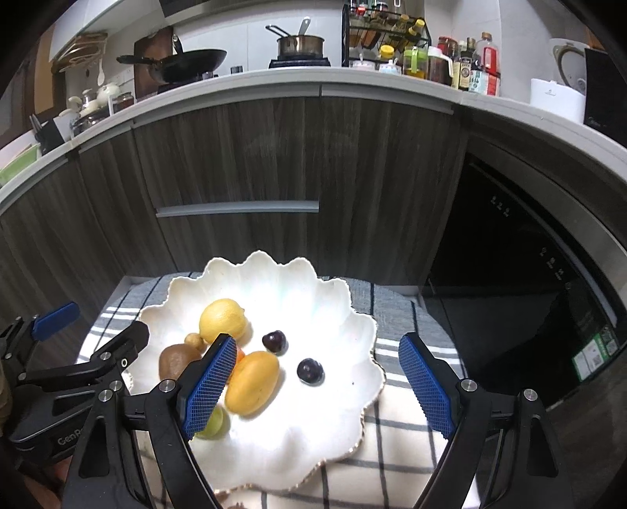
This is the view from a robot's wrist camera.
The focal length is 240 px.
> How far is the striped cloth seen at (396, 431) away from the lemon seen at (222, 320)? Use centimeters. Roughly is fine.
23
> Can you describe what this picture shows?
A gripper with blue pads reaches toward a white scalloped bowl of fruit on a checked cloth, in a kitchen with dark wood-grain cabinets and a counter holding pans and bottles.
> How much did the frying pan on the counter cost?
Can't tell from the photo.
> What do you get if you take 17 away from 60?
It's 43.
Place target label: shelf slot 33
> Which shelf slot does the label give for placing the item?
The label gives shelf slot 33.
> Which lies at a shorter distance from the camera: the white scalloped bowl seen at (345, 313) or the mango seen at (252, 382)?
mango
